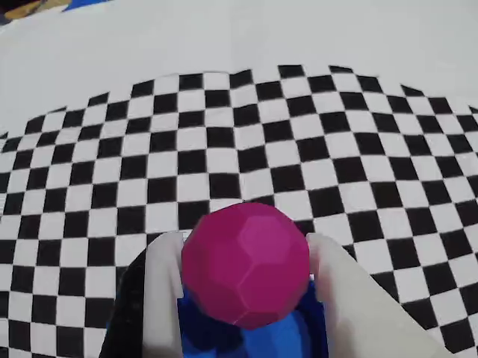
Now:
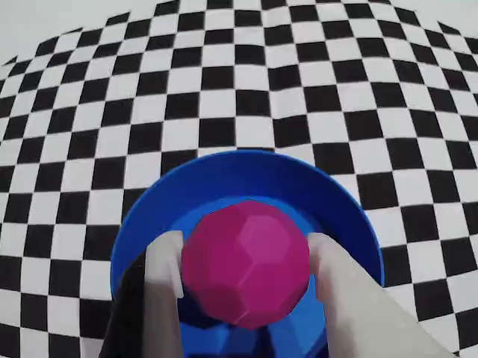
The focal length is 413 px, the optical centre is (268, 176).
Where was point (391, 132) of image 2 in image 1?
[350, 205]
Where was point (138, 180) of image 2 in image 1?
[126, 258]
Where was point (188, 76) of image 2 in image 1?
[165, 160]
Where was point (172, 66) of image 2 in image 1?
[151, 150]
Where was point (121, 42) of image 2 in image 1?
[102, 125]
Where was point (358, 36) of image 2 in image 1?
[321, 112]
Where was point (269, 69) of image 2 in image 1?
[238, 151]
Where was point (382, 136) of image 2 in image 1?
[341, 209]
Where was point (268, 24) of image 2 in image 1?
[236, 104]
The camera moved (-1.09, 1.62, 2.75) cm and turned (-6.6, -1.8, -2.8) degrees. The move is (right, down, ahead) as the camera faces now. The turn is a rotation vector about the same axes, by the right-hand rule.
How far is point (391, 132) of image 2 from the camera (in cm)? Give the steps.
In image 1: (350, 205)
Lens distortion: too large to triangulate
Depth ≈ 21.9 cm
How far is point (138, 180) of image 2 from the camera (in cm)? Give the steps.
In image 1: (126, 258)
Lens distortion: too large to triangulate
Depth ≈ 20.7 cm
